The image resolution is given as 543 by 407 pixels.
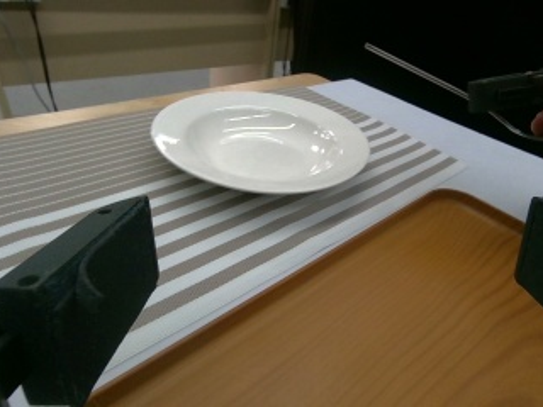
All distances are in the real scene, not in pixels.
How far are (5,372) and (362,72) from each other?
1.475 meters

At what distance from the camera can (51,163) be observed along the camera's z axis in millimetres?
351

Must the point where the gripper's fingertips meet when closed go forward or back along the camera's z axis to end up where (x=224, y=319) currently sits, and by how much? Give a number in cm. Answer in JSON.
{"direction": "forward", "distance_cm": 10.4}

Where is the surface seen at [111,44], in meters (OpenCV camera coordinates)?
(-0.603, -0.600, 1.431)

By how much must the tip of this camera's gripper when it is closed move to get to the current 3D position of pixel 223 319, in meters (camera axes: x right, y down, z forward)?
(-0.045, 0.064, 0.102)

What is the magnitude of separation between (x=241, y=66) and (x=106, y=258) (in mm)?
2062

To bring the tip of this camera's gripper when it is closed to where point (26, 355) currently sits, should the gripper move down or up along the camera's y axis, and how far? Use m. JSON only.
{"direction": "down", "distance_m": 0.022}

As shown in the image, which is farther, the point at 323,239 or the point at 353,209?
the point at 353,209

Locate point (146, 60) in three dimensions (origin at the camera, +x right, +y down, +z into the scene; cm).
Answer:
(-50.9, -59.0, 154.9)

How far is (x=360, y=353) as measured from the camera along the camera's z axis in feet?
0.703

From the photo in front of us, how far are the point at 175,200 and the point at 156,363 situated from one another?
0.158 m

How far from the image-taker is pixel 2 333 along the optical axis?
0.060 meters

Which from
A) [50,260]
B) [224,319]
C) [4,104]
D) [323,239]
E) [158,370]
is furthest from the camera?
[4,104]

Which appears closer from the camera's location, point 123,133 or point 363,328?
point 363,328

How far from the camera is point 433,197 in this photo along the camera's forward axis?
35.1cm

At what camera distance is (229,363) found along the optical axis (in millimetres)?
203

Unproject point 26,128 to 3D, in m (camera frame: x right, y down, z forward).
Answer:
(-0.285, -0.088, 0.447)

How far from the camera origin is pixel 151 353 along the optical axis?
0.209m

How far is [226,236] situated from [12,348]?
0.234 meters

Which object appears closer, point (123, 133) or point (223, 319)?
point (223, 319)

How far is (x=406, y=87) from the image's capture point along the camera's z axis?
1227 mm

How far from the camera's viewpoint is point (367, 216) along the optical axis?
33.2 centimetres

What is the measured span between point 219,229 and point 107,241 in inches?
8.84

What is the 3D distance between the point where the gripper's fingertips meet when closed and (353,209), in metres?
0.235

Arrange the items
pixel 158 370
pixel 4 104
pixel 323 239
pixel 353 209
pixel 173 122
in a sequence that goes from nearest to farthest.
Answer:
pixel 158 370
pixel 323 239
pixel 353 209
pixel 173 122
pixel 4 104

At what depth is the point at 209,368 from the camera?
0.655 feet

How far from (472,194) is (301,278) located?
245 millimetres
